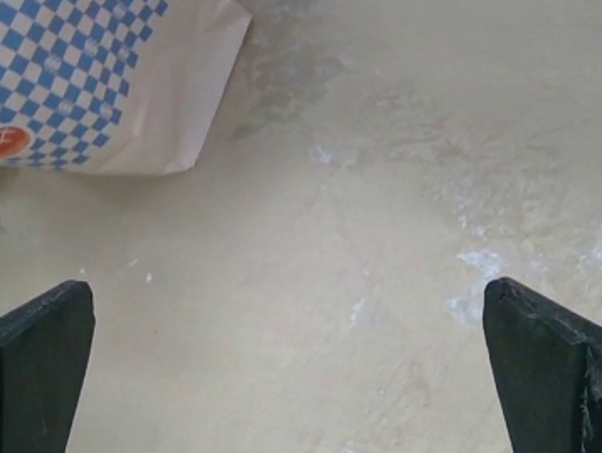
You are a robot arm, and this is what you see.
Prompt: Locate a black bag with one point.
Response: No black bag in this image.

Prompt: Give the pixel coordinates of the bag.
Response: column 29, row 42

